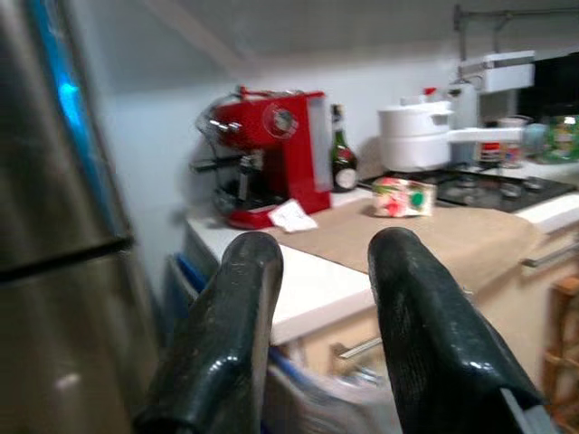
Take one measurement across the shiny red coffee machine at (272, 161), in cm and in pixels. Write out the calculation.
Real size ~ 25.0 cm
Edges: (264, 91), (278, 204)
Size in the image = sqrt((278 - 264)**2 + (204 - 91)**2) = 114 px
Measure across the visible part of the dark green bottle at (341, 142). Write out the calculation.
Real size ~ 22.4 cm
Edges: (338, 105), (347, 191)
Size in the image = sqrt((347 - 338)**2 + (191 - 105)**2) = 86 px
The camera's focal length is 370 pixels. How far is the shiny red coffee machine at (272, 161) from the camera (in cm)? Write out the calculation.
Distance from the camera = focal length * real size / size in the image = 370 * 25.0 / 114 = 81.1 cm
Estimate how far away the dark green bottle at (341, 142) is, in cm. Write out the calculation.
Distance from the camera = focal length * real size / size in the image = 370 * 22.4 / 86 = 96.4 cm
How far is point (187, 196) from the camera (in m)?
0.921
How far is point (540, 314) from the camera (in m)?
0.774
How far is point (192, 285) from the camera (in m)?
0.778
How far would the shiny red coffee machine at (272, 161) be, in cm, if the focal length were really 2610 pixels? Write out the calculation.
Distance from the camera = focal length * real size / size in the image = 2610 * 25.0 / 114 = 572.4 cm
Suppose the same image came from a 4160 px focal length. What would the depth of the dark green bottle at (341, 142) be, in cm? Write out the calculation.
Distance from the camera = focal length * real size / size in the image = 4160 * 22.4 / 86 = 1083.5 cm
